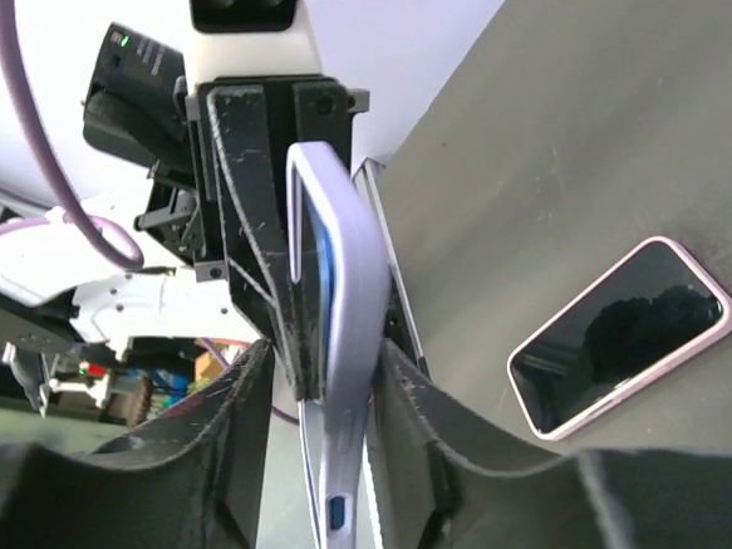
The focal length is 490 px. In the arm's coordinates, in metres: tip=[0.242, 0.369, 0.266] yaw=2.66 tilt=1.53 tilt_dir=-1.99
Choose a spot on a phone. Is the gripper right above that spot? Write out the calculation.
Phone: pixel (656, 309)
Spot straight below the gripper: (729, 465)
Error right in the picture ≈ 0.003 m
Error up in the picture ≈ 0.091 m
Picture right, in the arm's axes = (cos(yaw), sin(yaw)) = (cos(2.66), sin(2.66)) = (-0.886, 0.463)
Picture up, in the arm's axes = (-sin(yaw), cos(yaw)) = (-0.463, -0.886)
Move = error right * picture right + error up * picture up = 0.003 * (-0.886, 0.463) + 0.091 * (-0.463, -0.886) = (-0.045, -0.079) m
Target = tip + move = (0.242, 0.369) + (-0.045, -0.079) = (0.197, 0.290) m
Distance to move = sqrt((-0.045)^2 + (-0.079)^2) = 0.091 m
Lined up (within 0.02 m)? 0.091 >= 0.02, so no
